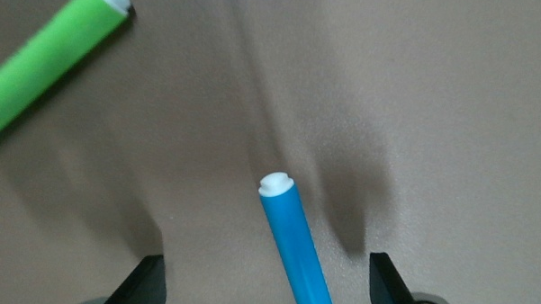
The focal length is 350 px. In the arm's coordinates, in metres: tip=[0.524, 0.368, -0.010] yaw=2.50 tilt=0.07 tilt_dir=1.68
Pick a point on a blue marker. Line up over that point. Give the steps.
Blue marker: pixel (296, 263)
Spot straight below the gripper: (267, 260)
Gap right in the picture: about 0.011 m
Gap up in the picture: about 0.010 m
Picture right, in the arm's axes = (cos(yaw), sin(yaw)) = (cos(2.50), sin(2.50)) = (-0.801, 0.598)
Picture up, in the arm's axes = (-sin(yaw), cos(yaw)) = (-0.598, -0.801)
Move = gap right * picture right + gap up * picture up = 0.011 * (-0.801, 0.598) + 0.010 * (-0.598, -0.801) = (-0.015, -0.001) m
Goal = tip + move = (0.524, 0.368) + (-0.015, -0.001) = (0.509, 0.367) m
Length of the move = sqrt((-0.015)^2 + (-0.001)^2) = 0.015 m
Lined up before moving (within 0.02 m)? 0.015 < 0.02, so yes
